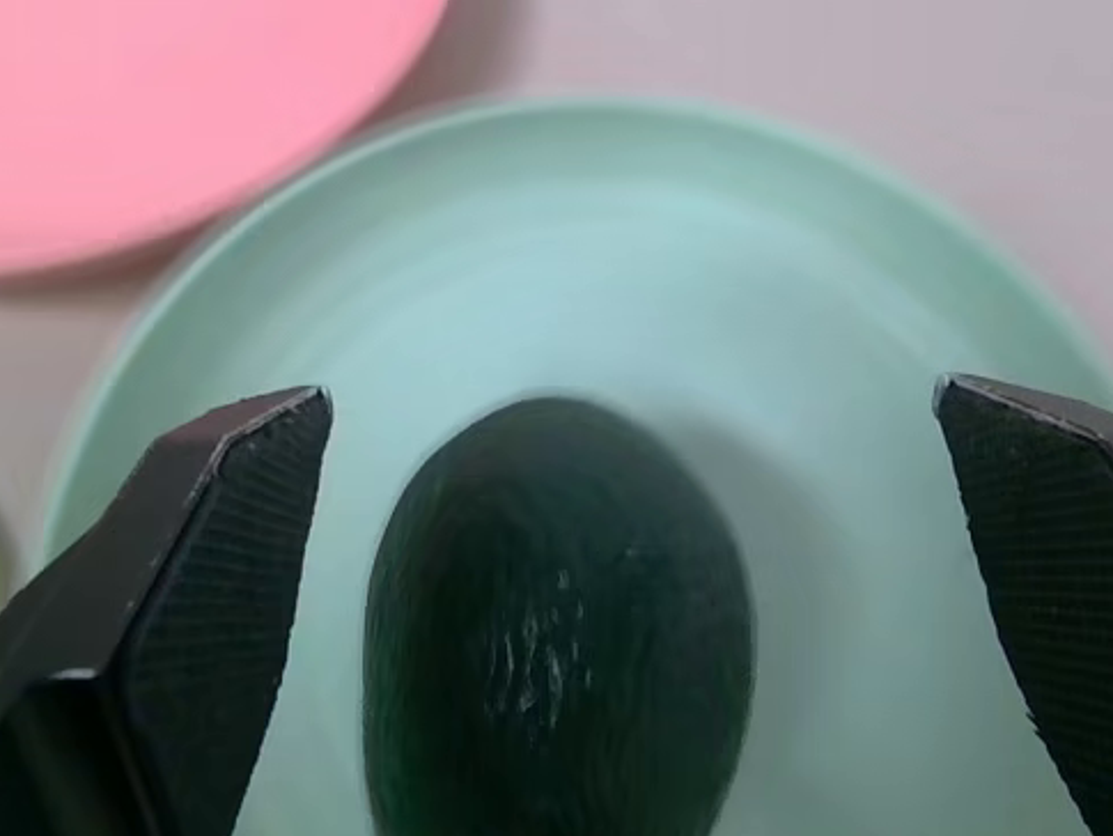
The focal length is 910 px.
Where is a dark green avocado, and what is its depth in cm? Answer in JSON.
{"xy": [561, 653], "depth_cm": 10.0}
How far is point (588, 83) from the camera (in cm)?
20.5
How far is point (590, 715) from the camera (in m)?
0.098
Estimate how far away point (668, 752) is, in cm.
10.2
